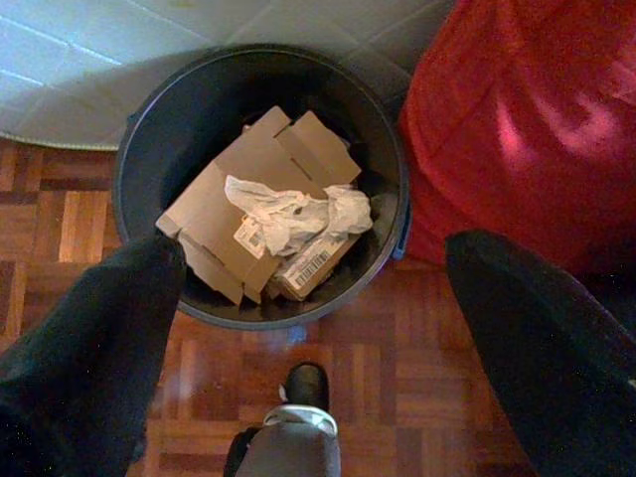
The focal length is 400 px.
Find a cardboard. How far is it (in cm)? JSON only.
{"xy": [299, 156], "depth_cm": 51.7}
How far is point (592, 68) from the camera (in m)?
0.201
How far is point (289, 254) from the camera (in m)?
0.565
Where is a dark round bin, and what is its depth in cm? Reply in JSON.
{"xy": [160, 154], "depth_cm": 46.5}
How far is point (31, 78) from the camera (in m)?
0.479
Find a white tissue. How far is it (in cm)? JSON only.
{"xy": [290, 216], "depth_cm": 54.0}
